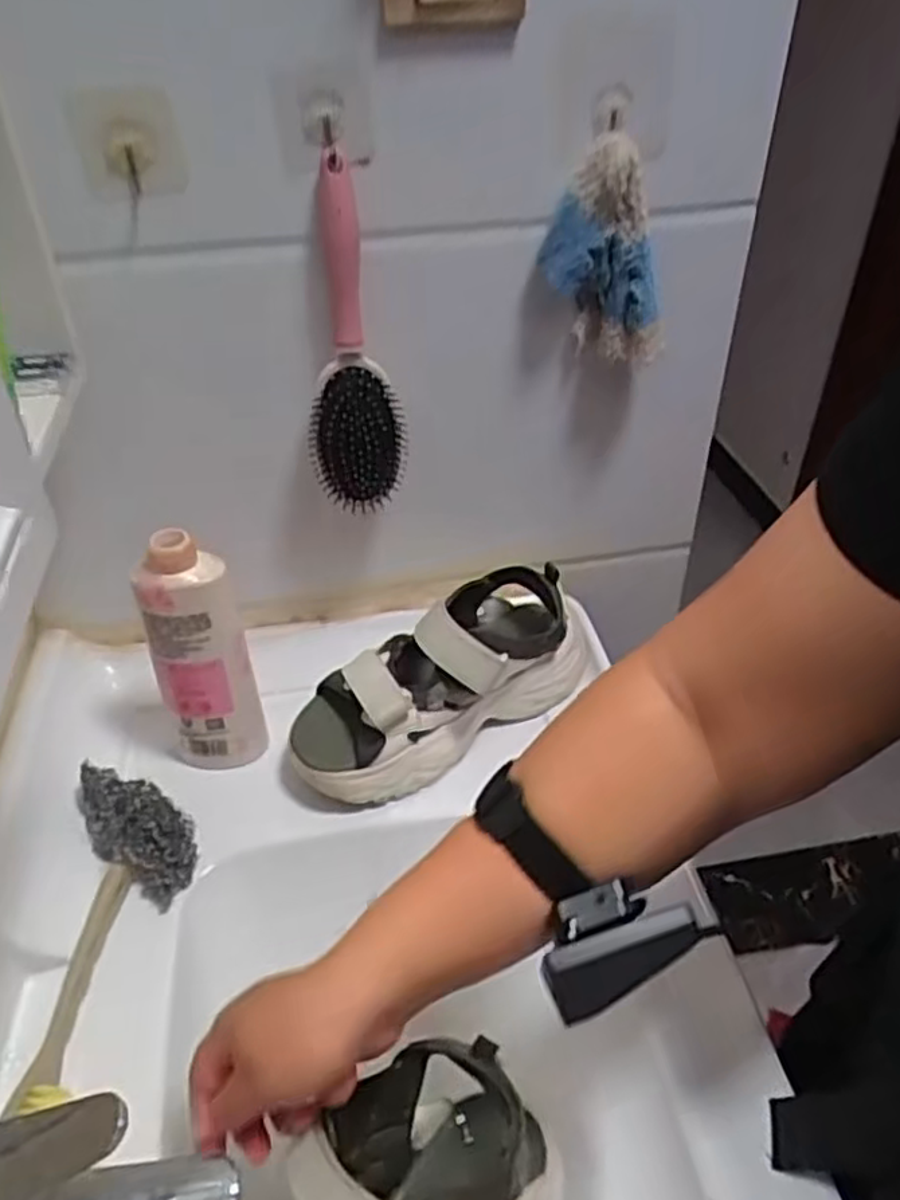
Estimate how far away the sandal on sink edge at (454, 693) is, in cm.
64.5
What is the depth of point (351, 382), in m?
0.555
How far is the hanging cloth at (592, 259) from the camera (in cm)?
58.5
